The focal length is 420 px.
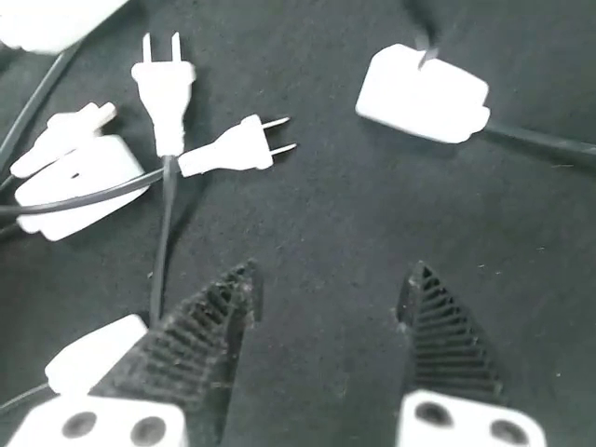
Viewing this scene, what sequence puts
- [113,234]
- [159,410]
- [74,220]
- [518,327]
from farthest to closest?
1. [518,327]
2. [113,234]
3. [74,220]
4. [159,410]

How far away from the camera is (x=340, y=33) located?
0.189m

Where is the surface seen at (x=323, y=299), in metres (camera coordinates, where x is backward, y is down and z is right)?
(-0.224, 0.044, 0.016)

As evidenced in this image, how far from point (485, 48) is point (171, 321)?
0.182 m

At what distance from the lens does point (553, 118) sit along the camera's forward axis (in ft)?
0.674

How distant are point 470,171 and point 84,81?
18.6cm

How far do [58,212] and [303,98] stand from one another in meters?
0.119

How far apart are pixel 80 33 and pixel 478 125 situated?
18.0 cm

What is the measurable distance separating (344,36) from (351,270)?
0.371ft

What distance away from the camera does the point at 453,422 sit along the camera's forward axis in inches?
2.74

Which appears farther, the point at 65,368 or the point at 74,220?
the point at 65,368

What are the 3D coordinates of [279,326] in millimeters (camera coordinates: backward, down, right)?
(-227, 59, -7)

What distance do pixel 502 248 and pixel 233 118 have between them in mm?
153

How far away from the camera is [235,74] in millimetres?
191

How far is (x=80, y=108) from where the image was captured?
19.1 cm

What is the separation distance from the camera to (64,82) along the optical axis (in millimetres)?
188

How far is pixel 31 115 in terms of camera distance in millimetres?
188

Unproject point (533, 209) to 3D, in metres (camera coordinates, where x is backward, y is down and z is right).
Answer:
(-0.218, -0.004, 0.123)

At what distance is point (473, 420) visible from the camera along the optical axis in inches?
2.75

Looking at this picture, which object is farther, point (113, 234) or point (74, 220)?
point (113, 234)

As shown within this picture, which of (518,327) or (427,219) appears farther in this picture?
(518,327)

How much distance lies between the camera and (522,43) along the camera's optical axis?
19.5 cm

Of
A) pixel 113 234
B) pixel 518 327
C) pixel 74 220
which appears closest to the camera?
pixel 74 220
